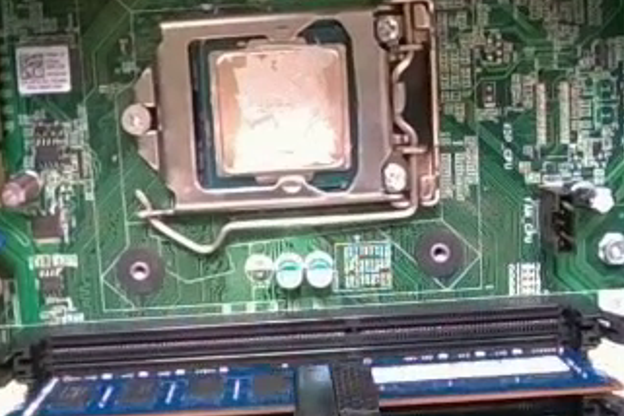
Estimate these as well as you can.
**Question:** How far is the CPU socket at x=294, y=117 to the motherboard at x=216, y=12?
**Answer:** ~1.2 inches

**Question:** How wide does the CPU socket at x=294, y=117 measure?
**Answer:** Just about 2.0 inches.

**Question:** longest dimension the CPU socket at x=294, y=117
**Answer:** 2.9 inches, roughly.

**Question:** camera to the motherboard at x=216, y=12 distance pls
**Answer:** It's about 7.2 inches away.

**Question:** Estimate how far from the lens the CPU socket at x=294, y=117 is.
**Answer:** 7.2 inches, roughly.

